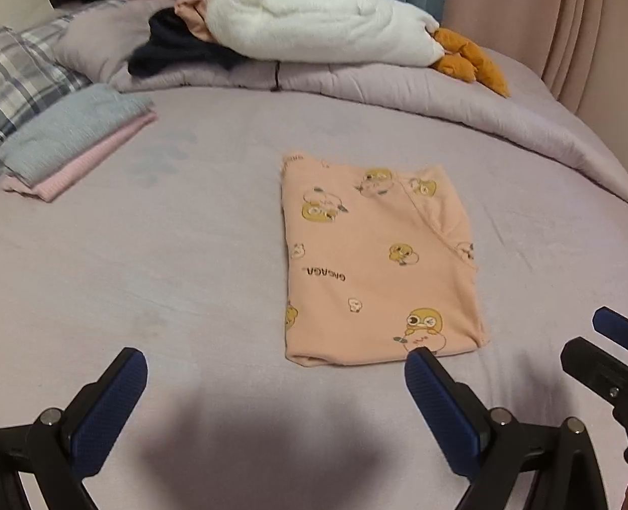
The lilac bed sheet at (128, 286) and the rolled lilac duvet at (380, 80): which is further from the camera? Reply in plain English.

From the camera's viewpoint, the farther of the lilac bed sheet at (128, 286) and the rolled lilac duvet at (380, 80) is the rolled lilac duvet.

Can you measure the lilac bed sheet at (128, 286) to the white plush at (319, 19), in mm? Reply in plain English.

Measured in 3D, the distance from the lilac bed sheet at (128, 286) to the white plush at (319, 19) is 455 mm.

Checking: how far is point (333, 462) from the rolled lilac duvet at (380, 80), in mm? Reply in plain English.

As the crow flies, point (333, 462) to the rolled lilac duvet at (380, 80) is 541 mm.

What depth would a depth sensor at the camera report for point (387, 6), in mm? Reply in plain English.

The depth of point (387, 6) is 414 mm.

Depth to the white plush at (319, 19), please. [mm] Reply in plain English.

The white plush at (319, 19) has a depth from the camera of 383 mm.

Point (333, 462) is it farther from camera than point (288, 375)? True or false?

false

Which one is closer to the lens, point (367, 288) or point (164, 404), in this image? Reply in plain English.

For point (367, 288) versus point (164, 404), closer to the camera is point (164, 404).

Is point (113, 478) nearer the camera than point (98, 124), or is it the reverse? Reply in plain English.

Between point (98, 124) and point (113, 478), the nearer to the camera turns out to be point (113, 478).

